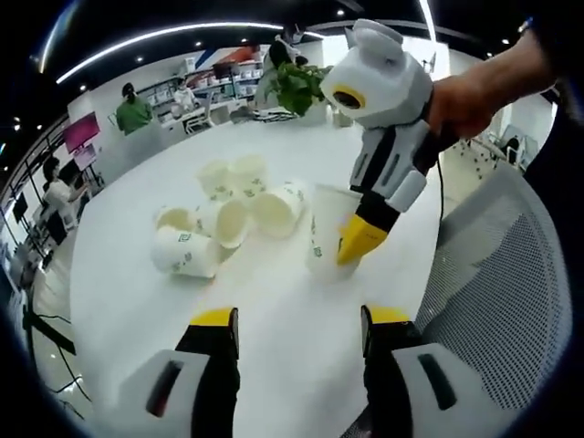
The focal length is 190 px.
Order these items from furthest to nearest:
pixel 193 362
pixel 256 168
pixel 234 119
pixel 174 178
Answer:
pixel 234 119, pixel 174 178, pixel 256 168, pixel 193 362

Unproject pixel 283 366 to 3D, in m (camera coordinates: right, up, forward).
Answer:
(-0.014, -0.152, 0.155)

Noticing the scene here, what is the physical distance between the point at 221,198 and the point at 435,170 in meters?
0.553

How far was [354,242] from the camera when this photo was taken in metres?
0.144

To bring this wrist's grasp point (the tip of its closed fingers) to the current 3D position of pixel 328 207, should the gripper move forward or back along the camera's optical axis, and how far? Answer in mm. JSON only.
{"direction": "forward", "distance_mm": 43}

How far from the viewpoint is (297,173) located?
44.1 cm

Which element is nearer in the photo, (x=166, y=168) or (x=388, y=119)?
(x=388, y=119)

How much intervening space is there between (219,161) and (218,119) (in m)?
2.898

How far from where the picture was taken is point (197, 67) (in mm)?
3373

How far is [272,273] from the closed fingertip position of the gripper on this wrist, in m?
0.128

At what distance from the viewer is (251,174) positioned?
302 millimetres

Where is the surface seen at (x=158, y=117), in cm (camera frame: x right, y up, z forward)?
(-337.9, 245.9, 330.6)

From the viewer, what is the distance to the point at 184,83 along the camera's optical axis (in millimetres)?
3375

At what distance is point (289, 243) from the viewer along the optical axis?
11.17 inches

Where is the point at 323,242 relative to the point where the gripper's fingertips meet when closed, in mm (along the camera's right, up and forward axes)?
(26, 29, 48)

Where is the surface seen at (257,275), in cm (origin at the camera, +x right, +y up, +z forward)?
(-5.2, -7.5, 24.6)

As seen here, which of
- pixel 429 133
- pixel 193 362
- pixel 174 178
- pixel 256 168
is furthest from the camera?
pixel 174 178

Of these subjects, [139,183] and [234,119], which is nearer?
[139,183]

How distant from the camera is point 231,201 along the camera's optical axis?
265 millimetres

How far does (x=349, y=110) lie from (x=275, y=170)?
34.0 centimetres

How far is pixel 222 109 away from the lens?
100.02 inches

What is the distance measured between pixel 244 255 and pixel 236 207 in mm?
71

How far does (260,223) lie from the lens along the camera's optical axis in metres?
0.294

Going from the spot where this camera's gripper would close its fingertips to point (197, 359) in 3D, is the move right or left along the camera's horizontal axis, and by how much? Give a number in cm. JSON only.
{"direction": "left", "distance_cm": 3.4}

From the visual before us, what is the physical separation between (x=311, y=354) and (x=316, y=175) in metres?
0.354

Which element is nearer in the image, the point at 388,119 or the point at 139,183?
the point at 388,119

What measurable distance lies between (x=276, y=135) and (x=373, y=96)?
63.9 centimetres
